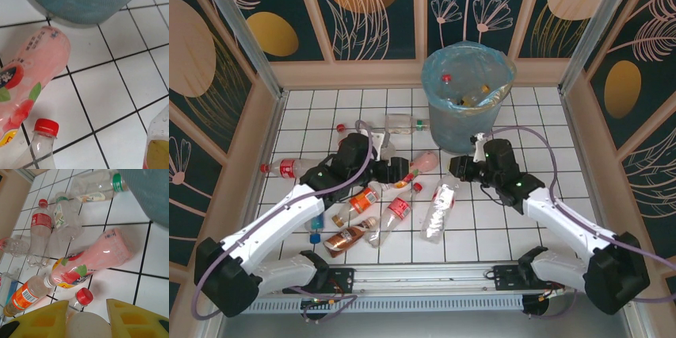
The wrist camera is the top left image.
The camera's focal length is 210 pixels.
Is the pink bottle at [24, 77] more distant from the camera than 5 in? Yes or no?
Yes

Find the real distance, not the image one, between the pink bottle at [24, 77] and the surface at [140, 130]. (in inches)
~9.1 in

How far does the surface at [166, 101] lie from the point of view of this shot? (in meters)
The depth is 0.428 m.

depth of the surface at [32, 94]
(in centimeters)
About 23.9 cm from the camera.

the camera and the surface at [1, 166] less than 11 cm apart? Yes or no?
No

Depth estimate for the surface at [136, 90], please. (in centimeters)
It's roughly 39.9 cm from the lens.

